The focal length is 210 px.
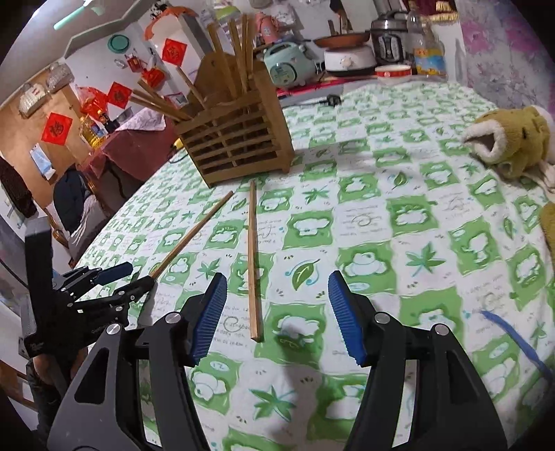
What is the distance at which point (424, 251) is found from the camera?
128 millimetres

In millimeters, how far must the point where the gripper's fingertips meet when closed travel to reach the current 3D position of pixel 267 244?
70

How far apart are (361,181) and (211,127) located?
20.4 cm

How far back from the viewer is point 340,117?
1.208 ft

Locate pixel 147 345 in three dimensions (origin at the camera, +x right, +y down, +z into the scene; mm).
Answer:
(-50, 47, 61)

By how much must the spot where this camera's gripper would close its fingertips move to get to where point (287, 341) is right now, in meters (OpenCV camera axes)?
(0.005, 0.041, -0.005)

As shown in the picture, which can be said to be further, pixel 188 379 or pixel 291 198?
pixel 291 198

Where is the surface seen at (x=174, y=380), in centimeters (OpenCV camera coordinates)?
(-3.0, 4.6, 4.4)

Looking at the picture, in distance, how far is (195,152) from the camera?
0.970 ft

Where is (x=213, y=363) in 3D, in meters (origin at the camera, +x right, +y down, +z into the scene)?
(-0.046, 0.103, 0.124)

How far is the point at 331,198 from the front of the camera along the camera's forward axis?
208 mm

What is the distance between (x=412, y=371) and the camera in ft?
0.258

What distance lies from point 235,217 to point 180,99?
3.082 m

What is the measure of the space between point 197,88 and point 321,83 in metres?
0.693

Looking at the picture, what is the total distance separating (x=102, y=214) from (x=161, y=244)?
144.0 centimetres

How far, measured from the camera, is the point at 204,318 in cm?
7.9

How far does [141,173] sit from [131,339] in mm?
1785

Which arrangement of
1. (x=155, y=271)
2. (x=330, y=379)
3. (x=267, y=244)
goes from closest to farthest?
(x=330, y=379), (x=267, y=244), (x=155, y=271)

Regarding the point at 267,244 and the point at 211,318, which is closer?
the point at 211,318

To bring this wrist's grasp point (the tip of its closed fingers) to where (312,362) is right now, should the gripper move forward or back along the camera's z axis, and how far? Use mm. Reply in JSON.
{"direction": "back", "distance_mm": 22}

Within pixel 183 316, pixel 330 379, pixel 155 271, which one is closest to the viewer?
pixel 183 316

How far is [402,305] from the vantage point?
111 millimetres

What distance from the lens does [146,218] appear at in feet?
1.156

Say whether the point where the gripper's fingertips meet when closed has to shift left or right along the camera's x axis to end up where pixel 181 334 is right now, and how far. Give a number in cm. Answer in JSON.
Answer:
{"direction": "left", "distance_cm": 3.8}

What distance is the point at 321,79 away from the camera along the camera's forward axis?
0.765m

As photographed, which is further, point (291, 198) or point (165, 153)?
point (165, 153)

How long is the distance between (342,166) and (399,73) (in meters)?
0.489
